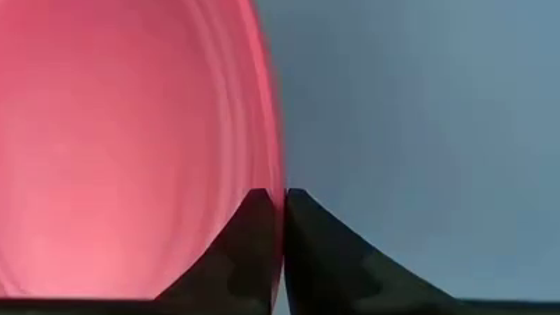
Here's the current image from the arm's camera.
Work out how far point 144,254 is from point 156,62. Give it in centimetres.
The distance is about 6.1 centimetres.
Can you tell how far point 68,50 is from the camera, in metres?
Point 68,50 sits about 0.154 metres away.
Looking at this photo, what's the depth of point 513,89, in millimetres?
189 millimetres, roughly.
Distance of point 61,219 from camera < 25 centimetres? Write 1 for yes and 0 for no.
1
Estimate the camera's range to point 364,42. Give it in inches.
It's about 8.3 inches away.
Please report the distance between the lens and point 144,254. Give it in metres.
I'd estimate 0.141 metres.
